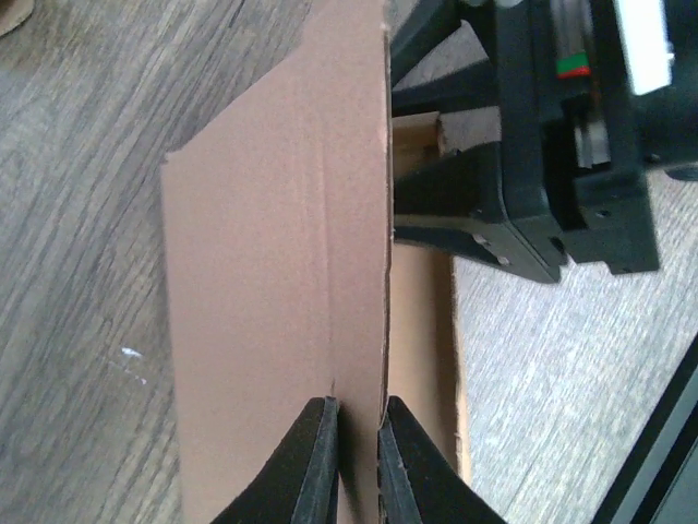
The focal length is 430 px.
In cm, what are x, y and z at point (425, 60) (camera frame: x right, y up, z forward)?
(3.9, 11.1, 23.0)

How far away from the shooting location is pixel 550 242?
0.11 m

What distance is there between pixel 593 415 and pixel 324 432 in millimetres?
204

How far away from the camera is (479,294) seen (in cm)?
22.8

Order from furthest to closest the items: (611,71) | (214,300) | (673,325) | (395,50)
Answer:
(673,325) > (214,300) > (395,50) > (611,71)

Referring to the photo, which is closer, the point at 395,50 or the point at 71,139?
the point at 395,50

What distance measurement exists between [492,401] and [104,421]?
0.704ft

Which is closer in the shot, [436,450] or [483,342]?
[436,450]

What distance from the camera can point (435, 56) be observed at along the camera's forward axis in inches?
9.05

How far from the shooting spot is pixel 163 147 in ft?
0.78

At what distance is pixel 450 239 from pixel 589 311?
11.9cm

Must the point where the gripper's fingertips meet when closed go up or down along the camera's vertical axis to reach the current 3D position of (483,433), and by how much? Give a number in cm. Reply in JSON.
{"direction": "down", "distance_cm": 5.5}

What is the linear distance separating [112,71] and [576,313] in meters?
0.29

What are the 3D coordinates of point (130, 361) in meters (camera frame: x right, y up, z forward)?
(-0.124, -0.054, 0.237)

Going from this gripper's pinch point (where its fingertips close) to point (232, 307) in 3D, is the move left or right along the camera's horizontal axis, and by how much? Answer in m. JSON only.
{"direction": "left", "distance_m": 0.050}

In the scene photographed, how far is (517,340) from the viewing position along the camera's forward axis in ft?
0.74

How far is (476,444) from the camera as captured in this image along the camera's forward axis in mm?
227

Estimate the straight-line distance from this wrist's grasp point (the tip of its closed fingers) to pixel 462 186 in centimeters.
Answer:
6.3

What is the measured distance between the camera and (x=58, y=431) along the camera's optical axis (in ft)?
0.78

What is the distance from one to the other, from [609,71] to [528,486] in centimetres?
21.1

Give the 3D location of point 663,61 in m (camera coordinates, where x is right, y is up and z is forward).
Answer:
(0.069, 0.045, 0.094)

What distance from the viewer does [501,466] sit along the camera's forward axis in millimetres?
226

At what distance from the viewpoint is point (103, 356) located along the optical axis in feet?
0.78

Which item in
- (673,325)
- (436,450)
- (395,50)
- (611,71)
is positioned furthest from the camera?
(673,325)

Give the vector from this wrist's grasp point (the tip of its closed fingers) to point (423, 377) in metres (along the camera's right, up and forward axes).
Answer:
(0.034, -0.021, 0.118)

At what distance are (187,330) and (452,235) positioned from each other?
0.14 metres
